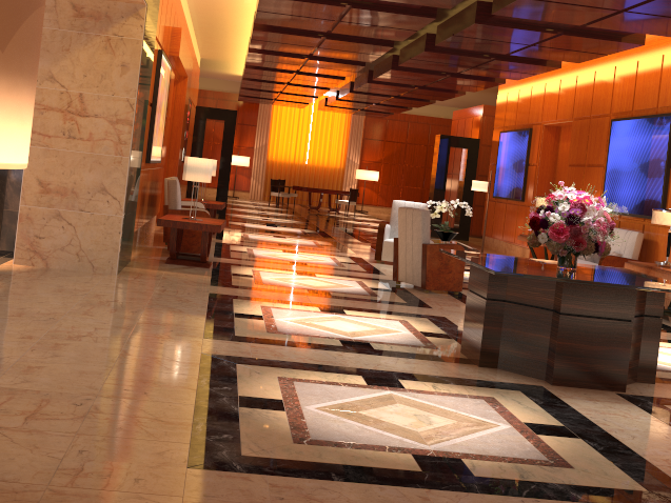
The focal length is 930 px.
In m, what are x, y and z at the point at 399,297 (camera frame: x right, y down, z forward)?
(0.70, 0.49, 10.32)

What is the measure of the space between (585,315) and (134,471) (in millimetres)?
3716

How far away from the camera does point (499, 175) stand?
20.1 metres

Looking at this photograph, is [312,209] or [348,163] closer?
[312,209]

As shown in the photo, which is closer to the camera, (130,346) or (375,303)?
(130,346)

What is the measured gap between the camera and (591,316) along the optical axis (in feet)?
21.3

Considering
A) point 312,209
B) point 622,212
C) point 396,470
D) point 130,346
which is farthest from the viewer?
point 312,209

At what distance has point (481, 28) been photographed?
11.6 m

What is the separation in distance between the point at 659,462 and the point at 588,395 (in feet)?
4.75

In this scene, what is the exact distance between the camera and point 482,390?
6.05 metres

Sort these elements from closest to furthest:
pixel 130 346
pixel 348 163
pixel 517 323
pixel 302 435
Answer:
1. pixel 302 435
2. pixel 130 346
3. pixel 517 323
4. pixel 348 163

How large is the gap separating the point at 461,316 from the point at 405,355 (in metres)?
2.56

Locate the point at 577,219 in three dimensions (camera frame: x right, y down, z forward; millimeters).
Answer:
(1750, -237, 6835)

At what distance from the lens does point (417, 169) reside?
34.3 metres

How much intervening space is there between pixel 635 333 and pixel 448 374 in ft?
4.80

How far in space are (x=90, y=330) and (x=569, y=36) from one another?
7.56 meters

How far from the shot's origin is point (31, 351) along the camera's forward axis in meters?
5.57

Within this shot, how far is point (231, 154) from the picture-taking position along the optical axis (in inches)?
865

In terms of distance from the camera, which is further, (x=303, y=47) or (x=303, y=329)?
(x=303, y=47)

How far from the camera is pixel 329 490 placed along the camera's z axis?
3.82m

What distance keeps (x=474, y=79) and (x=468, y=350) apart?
35.9 feet

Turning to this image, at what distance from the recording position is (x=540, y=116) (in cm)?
1794

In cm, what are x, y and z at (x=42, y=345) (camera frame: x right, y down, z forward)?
(-182, 58, 578)
